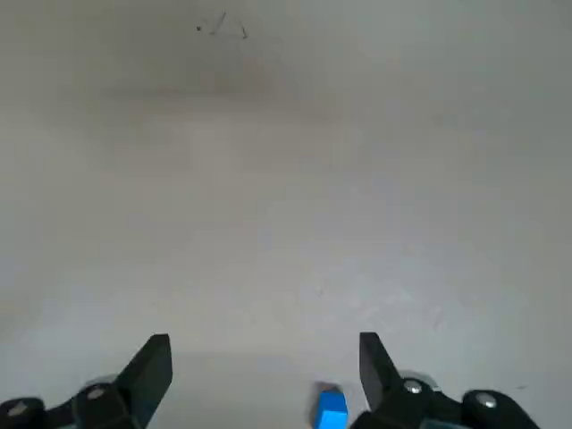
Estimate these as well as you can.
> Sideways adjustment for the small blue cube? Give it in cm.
4.3 centimetres right.
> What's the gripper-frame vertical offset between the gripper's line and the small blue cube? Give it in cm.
10.6 centimetres down.
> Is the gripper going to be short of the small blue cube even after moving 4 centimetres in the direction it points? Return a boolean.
True
